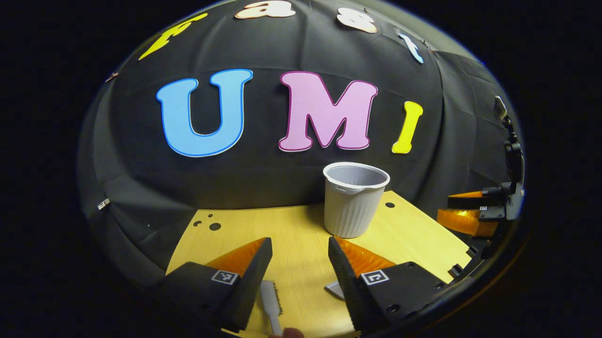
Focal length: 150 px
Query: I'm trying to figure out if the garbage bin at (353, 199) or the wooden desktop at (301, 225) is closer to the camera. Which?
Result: The garbage bin is the nearer one.
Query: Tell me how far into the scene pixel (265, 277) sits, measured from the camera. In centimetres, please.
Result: Pixel (265, 277) sits about 29.2 cm away.
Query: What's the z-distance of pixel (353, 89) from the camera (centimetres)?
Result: I'd say 37.4 cm.
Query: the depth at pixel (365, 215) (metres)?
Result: About 0.382 m from the camera.
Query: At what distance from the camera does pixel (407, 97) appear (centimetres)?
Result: It's roughly 42.8 cm from the lens.
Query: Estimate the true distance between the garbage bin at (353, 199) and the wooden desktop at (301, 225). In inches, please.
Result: Around 9.8 in.
